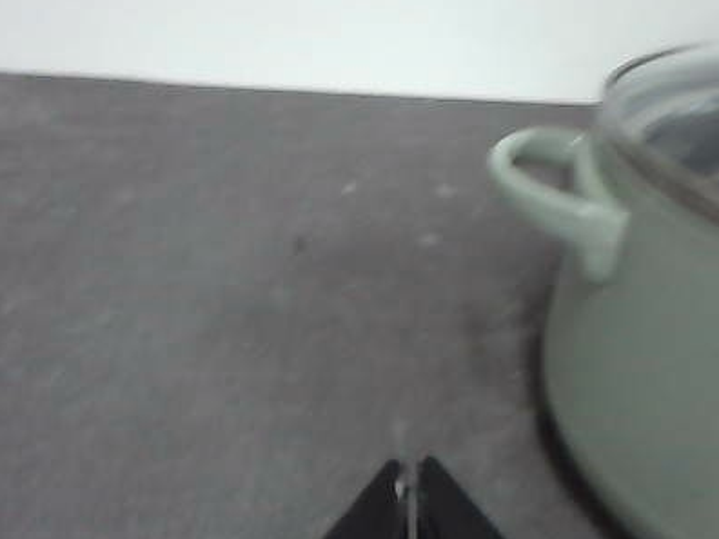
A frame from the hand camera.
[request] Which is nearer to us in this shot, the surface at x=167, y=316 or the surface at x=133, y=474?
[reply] surface at x=133, y=474
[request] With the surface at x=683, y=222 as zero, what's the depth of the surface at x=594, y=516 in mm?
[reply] 79
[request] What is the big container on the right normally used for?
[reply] It looks like a cooking pot, which is normally used for cooking food such as soups or stews.
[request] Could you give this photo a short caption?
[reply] Pale green pot on a grey surface
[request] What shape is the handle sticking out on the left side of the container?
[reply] A rounded loop
